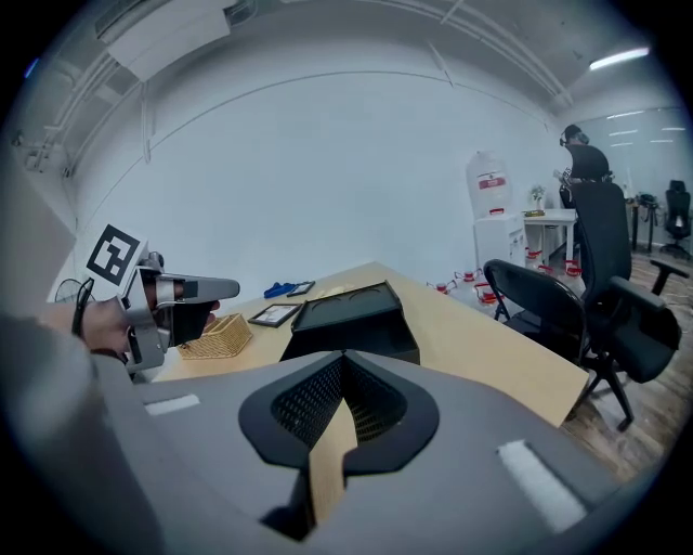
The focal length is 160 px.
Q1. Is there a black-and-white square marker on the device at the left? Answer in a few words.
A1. Yes, there is.

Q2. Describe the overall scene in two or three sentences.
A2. A light wooden table stands against a plain white wall in an office-like room, with several items on top including a black container. To the right are black chairs on a wood-look floor and more furniture further back. Part of a gripper fills the bottom of the view, and a hand with another device reaches in from the left.

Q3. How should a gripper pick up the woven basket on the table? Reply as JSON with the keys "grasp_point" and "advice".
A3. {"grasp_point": "the rim of one side wall", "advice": "Pinch the rim gently so the weave isn't crushed, then lift it slowly and keep it level."}

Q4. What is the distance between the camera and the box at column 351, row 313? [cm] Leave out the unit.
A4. 34.4

